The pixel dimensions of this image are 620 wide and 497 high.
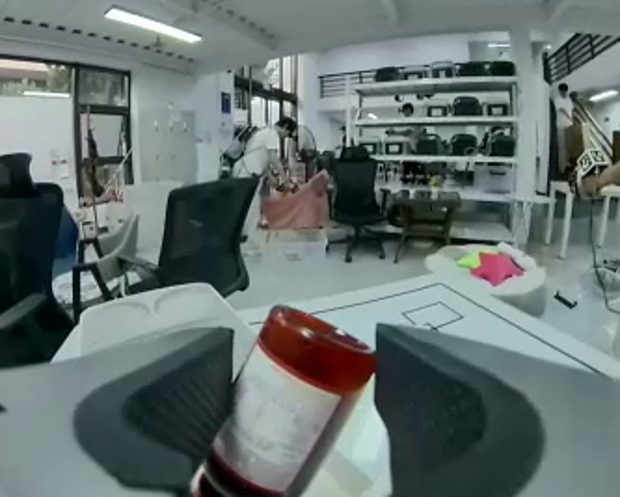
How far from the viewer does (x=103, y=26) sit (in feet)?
7.943

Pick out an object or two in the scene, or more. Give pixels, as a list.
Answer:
- small bottle (285, 417)

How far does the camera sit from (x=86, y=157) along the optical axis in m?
3.378

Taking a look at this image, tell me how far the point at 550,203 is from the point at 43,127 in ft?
21.247

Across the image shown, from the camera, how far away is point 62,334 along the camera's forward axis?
86.4cm

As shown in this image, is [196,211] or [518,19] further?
[518,19]

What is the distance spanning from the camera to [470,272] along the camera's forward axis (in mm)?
1936

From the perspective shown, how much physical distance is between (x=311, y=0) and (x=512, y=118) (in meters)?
2.555

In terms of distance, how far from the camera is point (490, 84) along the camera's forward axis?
7.696 ft

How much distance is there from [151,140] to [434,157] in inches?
156.01

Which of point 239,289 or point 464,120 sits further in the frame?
point 464,120

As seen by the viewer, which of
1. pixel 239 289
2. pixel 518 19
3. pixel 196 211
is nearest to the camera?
pixel 196 211

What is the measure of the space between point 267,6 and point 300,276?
2.995 m

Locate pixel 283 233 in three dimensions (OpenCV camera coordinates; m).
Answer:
(-0.257, -0.143, 2.773)

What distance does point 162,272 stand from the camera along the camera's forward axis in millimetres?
1063

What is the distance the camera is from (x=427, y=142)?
110.21 inches

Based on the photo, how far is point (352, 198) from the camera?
293.6 cm

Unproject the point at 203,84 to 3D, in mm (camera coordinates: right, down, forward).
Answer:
(-1987, -2962, 4392)
